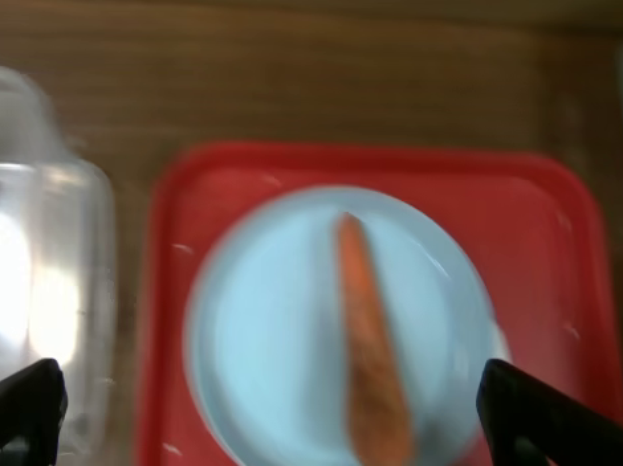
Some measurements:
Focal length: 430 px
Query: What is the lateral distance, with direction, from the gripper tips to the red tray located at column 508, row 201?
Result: Around 16.5 centimetres to the right.
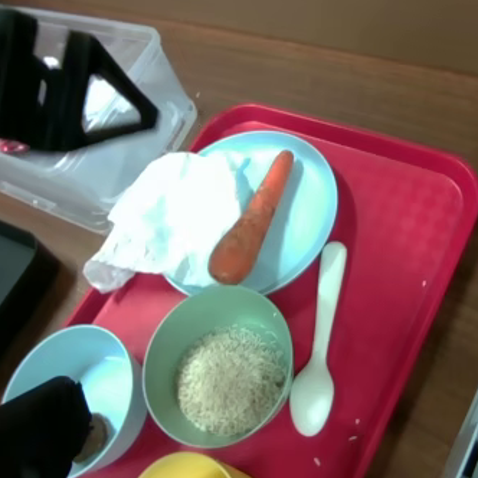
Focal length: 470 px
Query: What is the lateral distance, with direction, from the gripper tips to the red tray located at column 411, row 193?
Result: Around 9.7 centimetres to the right.
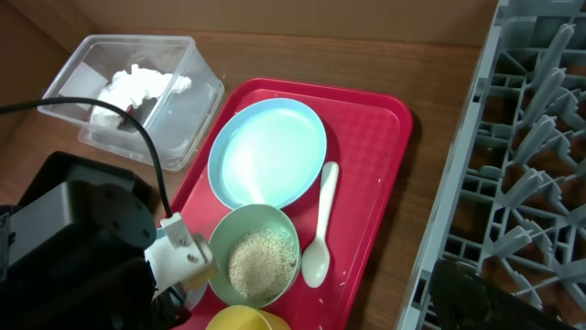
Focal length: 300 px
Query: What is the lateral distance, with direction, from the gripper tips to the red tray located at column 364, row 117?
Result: Around 10.3 centimetres to the right.
